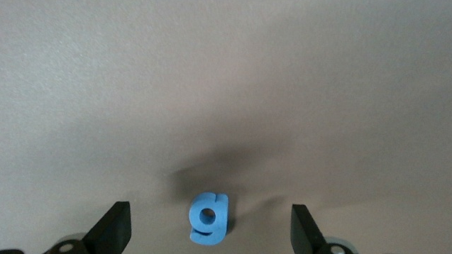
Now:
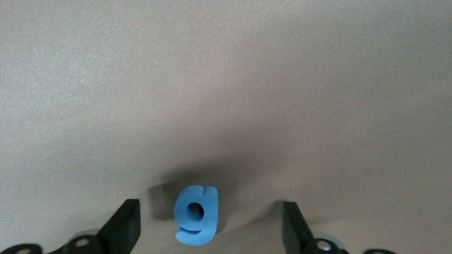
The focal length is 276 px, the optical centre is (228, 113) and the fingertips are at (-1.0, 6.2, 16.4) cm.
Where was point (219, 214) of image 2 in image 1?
[229, 212]
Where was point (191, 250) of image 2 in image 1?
[203, 247]
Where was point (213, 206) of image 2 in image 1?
[224, 210]
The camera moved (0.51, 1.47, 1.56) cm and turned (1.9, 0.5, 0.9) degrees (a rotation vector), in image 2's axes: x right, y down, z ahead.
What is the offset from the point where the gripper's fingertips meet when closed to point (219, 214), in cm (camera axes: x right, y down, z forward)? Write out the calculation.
Match in image 1: (229, 212)
Lens distortion: small
Corrected for the turn = (229, 212) rotated by (-1.9, -0.5, -0.9) degrees = (228, 222)
Disparity in x = 228 - 219 = 9 px, too small to triangulate
Depth ≈ 15.6 cm
Right of the camera = (x - centre x) * depth / focal length = (219 - 228) * 15.6 / 276 = -0.5 cm
Down from the camera = (y - centre y) * depth / focal length = (214 - 113) * 15.6 / 276 = 5.7 cm
From the fingertips = (right, down, depth) - fingertips = (-0.5, 5.7, 15.6) - (-1.0, 6.2, 16.4) = (0.5, -0.5, -0.8) cm
Between the fingers? yes
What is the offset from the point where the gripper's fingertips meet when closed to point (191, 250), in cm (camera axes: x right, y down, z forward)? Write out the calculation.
Match in image 1: (203, 247)
Lens distortion: small, but the point shifts too little to triangulate reliably
Depth ≈ 16.3 cm
Right of the camera = (x - centre x) * depth / focal length = (191 - 228) * 16.3 / 276 = -2.2 cm
Down from the camera = (y - centre y) * depth / focal length = (250 - 113) * 16.3 / 276 = 8.1 cm
From the fingertips = (right, down, depth) - fingertips = (-2.2, 8.1, 16.3) - (-1.0, 6.2, 16.4) = (-1.2, 1.9, -0.1) cm
Between the fingers? no
